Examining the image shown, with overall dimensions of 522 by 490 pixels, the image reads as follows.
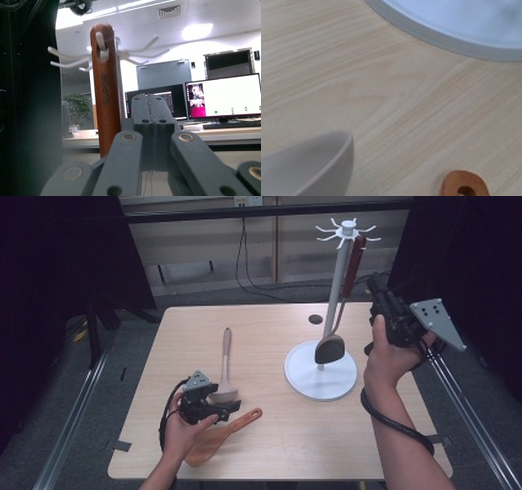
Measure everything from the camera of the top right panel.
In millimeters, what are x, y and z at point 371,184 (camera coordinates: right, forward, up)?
(-10, 174, -44)

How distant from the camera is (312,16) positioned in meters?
0.259

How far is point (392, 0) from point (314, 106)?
0.122 meters

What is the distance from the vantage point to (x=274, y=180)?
157mm

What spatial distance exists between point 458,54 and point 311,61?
11.2 centimetres

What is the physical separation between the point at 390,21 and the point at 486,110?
3.98 inches

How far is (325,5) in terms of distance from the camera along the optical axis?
27.4cm

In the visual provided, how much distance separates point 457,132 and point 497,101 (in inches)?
1.87

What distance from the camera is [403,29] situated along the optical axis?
0.897ft

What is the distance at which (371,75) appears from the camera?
0.231 metres

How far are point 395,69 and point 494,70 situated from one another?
77 millimetres

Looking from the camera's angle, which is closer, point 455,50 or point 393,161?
point 393,161

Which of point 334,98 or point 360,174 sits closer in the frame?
point 360,174

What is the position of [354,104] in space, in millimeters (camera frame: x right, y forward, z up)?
(-23, 210, -4)

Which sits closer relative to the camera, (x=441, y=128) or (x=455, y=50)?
(x=441, y=128)

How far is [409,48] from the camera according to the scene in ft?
0.858

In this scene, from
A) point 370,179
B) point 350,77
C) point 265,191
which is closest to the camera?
point 265,191

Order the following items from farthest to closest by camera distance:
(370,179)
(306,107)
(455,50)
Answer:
(455,50)
(306,107)
(370,179)

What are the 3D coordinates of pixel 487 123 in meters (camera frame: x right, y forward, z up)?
(0.060, 0.227, -0.017)

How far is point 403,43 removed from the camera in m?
0.264

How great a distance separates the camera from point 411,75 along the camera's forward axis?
240 millimetres

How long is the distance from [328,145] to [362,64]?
4.17 inches

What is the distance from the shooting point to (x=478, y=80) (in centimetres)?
25.6
